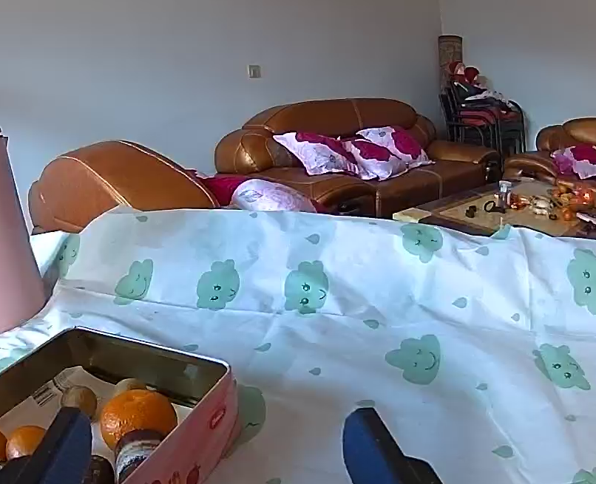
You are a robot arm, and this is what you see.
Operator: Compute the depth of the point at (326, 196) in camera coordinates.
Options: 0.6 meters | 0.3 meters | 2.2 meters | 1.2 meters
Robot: 2.2 meters
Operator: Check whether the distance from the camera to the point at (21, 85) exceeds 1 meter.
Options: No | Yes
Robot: Yes
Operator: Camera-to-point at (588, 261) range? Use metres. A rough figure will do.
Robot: 0.4 meters.
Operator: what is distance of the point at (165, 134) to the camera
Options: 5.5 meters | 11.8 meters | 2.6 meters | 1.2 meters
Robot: 2.6 meters
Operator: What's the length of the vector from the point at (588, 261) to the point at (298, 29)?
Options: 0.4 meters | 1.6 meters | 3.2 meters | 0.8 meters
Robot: 3.2 meters
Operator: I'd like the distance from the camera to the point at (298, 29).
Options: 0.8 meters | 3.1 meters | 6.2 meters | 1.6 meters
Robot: 3.1 meters
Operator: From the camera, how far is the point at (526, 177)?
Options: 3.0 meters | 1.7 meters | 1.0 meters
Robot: 3.0 meters
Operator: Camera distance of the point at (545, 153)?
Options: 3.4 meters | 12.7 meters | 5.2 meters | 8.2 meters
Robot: 3.4 meters
